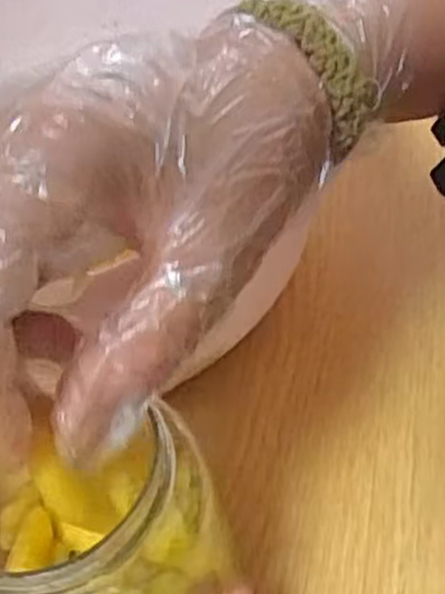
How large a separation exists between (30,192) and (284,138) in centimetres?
6.7

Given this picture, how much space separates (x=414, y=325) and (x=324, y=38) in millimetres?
196

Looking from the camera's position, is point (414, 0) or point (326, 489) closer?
point (414, 0)

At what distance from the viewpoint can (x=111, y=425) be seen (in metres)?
0.20

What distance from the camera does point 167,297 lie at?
0.19 metres

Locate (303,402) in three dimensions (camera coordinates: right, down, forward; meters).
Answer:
(0.037, 0.048, 0.359)

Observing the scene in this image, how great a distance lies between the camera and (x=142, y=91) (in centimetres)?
19.0

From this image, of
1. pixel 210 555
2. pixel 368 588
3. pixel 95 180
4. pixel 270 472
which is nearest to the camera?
pixel 95 180

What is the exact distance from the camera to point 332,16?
22.3 cm

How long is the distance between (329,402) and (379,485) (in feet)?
0.15

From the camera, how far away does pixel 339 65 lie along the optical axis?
0.21m

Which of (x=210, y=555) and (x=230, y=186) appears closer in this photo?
(x=230, y=186)

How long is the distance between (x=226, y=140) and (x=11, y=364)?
7.3 centimetres

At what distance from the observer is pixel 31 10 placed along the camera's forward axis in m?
0.48

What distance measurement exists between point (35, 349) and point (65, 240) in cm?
4.9

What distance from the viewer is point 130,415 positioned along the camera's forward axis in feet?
0.65

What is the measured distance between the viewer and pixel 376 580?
305mm

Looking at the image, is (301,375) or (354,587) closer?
(354,587)

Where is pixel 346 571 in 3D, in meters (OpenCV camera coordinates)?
(0.049, 0.108, 0.309)

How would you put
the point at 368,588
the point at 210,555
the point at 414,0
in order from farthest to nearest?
the point at 368,588 → the point at 210,555 → the point at 414,0

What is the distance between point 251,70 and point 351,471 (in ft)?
0.63

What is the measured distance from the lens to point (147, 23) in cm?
48.5

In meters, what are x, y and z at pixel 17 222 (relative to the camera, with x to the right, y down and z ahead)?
(-0.044, -0.016, 0.172)
